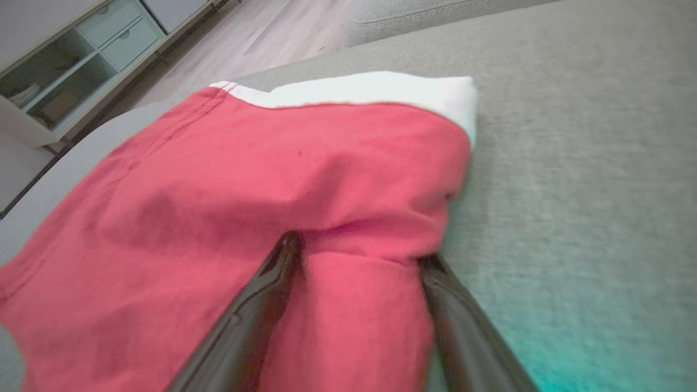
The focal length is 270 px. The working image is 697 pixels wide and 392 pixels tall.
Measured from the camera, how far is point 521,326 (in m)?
0.069

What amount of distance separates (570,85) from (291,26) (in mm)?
1721

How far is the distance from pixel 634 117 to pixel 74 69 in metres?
2.206

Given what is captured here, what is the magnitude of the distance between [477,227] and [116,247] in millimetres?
126

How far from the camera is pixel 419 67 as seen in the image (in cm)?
15.9

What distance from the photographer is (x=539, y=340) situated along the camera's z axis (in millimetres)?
66

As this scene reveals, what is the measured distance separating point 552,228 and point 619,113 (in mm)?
58

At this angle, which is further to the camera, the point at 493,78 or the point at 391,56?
the point at 391,56

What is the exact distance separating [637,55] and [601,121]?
0.164 ft

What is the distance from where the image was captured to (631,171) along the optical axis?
0.080 meters

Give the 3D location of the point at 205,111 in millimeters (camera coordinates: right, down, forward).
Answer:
(-73, -54, 136)

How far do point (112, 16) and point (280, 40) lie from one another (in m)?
1.053

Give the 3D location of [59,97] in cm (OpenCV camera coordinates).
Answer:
(-158.6, -66.1, 138.0)

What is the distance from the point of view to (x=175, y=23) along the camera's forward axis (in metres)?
1.803

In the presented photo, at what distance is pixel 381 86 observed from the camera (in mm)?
116

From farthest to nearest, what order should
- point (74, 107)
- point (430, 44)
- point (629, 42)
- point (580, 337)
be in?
1. point (74, 107)
2. point (430, 44)
3. point (629, 42)
4. point (580, 337)

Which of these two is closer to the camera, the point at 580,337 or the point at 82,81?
the point at 580,337

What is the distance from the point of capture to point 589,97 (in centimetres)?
10.2

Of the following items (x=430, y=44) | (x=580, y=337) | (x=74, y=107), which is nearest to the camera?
(x=580, y=337)

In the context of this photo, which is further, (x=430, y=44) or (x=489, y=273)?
(x=430, y=44)

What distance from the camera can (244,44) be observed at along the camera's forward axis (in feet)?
5.166

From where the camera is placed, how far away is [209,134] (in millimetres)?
119

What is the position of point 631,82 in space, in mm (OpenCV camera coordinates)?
(112, -54, 100)
